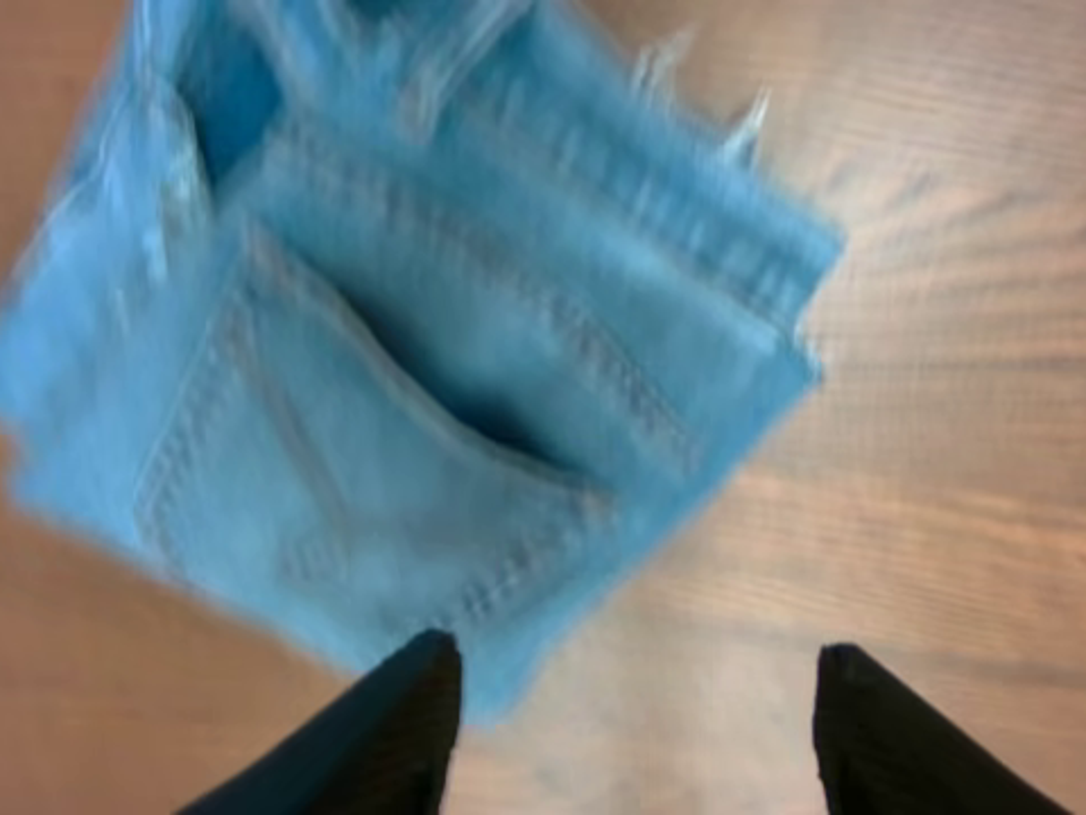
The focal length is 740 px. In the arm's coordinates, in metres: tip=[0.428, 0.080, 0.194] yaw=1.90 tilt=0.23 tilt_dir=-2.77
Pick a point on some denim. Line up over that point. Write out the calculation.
Denim: pixel (385, 354)
Spot straight below the gripper: (644, 401)
Offset right in the image ≈ -0.085 m
Offset up in the image ≈ 0.017 m
Image right, in the arm's axes = (cos(yaw), sin(yaw)) = (cos(1.90), sin(1.90)) = (-0.323, 0.946)
Image up, in the arm's axes = (-sin(yaw), cos(yaw)) = (-0.946, -0.323)
Move = offset right × image right + offset up × image up = -0.085 × (-0.323, 0.946) + 0.017 × (-0.946, -0.323) = (0.011, -0.086) m
New position = tip + move = (0.428, 0.080) + (0.011, -0.086) = (0.439, -0.006) m
Length of the move = √(0.011² + (-0.086)²) = 0.087 m
Already lined up (within 0.02 m)? 0.087 ≥ 0.02, so no
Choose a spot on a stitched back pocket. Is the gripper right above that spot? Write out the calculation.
Stitched back pocket: pixel (360, 524)
Spot straight below the gripper: (644, 401)
Offset right in the image ≈ -0.099 m
Offset up in the image ≈ -0.043 m
Image right, in the arm's axes = (cos(yaw), sin(yaw)) = (cos(1.90), sin(1.90)) = (-0.323, 0.946)
Image up, in the arm's axes = (-sin(yaw), cos(yaw)) = (-0.946, -0.323)
Move = offset right × image right + offset up × image up = -0.099 × (-0.323, 0.946) + (-0.043) × (-0.946, -0.323) = (0.073, -0.080) m
New position = tip + move = (0.428, 0.080) + (0.073, -0.080) = (0.501, 0.000) m
Length of the move = √(0.073² + (-0.080)²) = 0.108 m
Lined up (within 0.02 m)? 0.108 ≥ 0.02, so no
